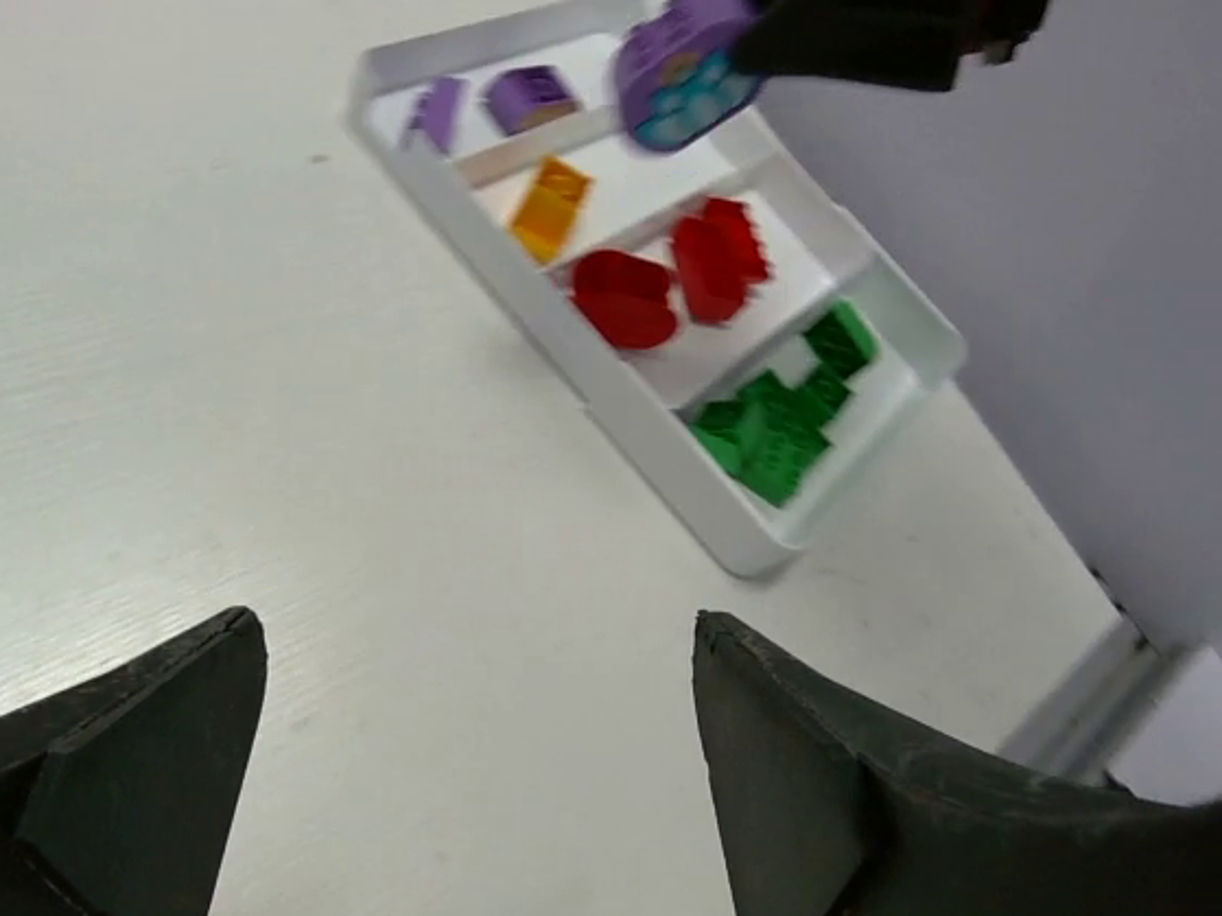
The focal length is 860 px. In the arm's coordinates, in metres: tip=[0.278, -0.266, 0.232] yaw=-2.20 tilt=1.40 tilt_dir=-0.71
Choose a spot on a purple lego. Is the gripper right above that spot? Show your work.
Purple lego: pixel (676, 81)
Where the gripper would land: (251, 826)
Gap right in the image ≈ 0.093 m
Gap up in the image ≈ 0.260 m
Image right, in the arm's axes = (cos(yaw), sin(yaw)) = (cos(-2.20), sin(-2.20)) = (-0.589, -0.808)
Image up, in the arm's axes = (-sin(yaw), cos(yaw)) = (0.808, -0.589)
Move = gap right · image right + gap up · image up = 0.093 · (-0.589, -0.808) + 0.260 · (0.808, -0.589) = (0.155, -0.228) m
Target = tip + move = (0.278, -0.266) + (0.155, -0.228) = (0.433, -0.494) m
Distance to move = √(0.155² + (-0.228)²) = 0.276 m
Lined up (within 0.02 m)? 0.276 ≥ 0.02, so no
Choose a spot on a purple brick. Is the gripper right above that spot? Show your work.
Purple brick: pixel (438, 108)
Where the gripper would land: (251, 826)
Gap right in the image ≈ 0.036 m
Gap up in the image ≈ 0.380 m
Image right, in the arm's axes = (cos(yaw), sin(yaw)) = (cos(-2.20), sin(-2.20)) = (-0.589, -0.808)
Image up, in the arm's axes = (-sin(yaw), cos(yaw)) = (0.808, -0.589)
Move = gap right · image right + gap up · image up = 0.036 · (-0.589, -0.808) + 0.380 · (0.808, -0.589) = (0.286, -0.253) m
Target = tip + move = (0.278, -0.266) + (0.286, -0.253) = (0.564, -0.519) m
Distance to move = √(0.286² + (-0.253)²) = 0.382 m
Lined up (within 0.02 m)? 0.382 ≥ 0.02, so no
